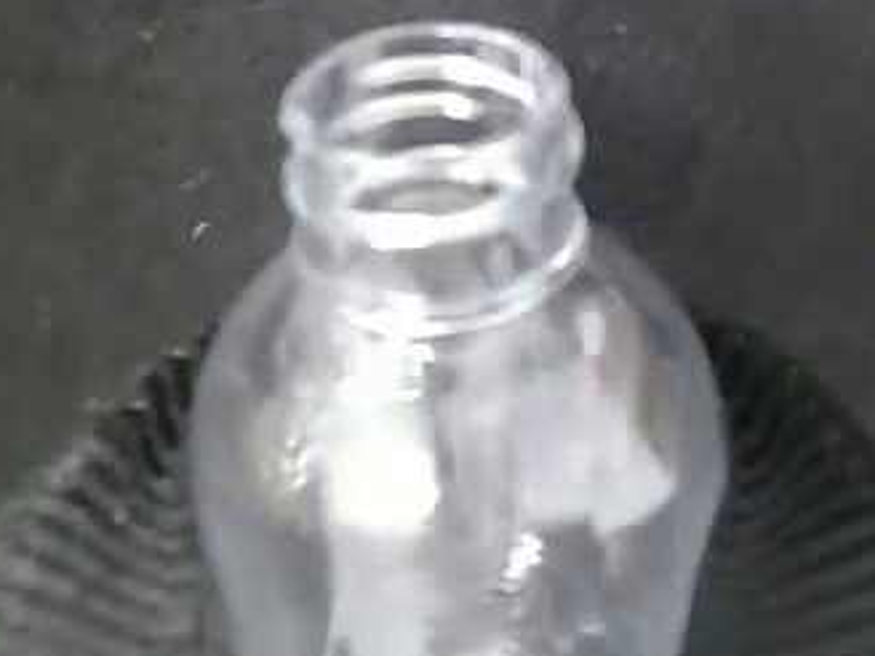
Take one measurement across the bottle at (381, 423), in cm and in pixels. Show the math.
Physical size ≈ 4.8 cm
Endpoints: (193, 423), (718, 423)
Apparent size = 718 - 193 = 525 px
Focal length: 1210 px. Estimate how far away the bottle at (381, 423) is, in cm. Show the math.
Depth = focal length × physical size / apparent size = 1210 × 4.8 / 525 = 11.1 cm
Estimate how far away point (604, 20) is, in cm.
12.0
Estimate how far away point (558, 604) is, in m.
0.108
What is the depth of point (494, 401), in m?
0.108
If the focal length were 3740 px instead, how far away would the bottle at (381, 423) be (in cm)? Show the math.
Depth = focal length × physical size / apparent size = 3740 × 4.8 / 525 = 34.2 cm
